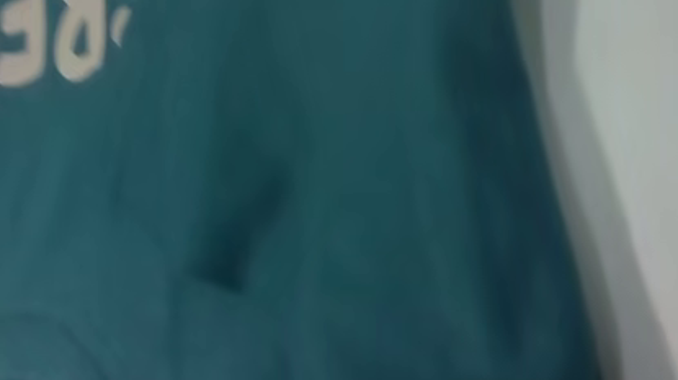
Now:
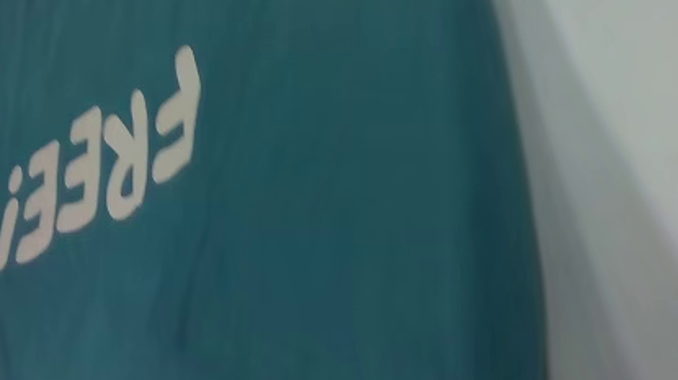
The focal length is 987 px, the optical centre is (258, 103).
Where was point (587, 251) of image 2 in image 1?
out of view
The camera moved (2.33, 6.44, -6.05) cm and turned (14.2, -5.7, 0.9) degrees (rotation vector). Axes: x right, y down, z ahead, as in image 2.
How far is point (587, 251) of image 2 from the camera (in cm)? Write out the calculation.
In image 1: out of view, so can't triangulate
Depth: about 22.1 cm
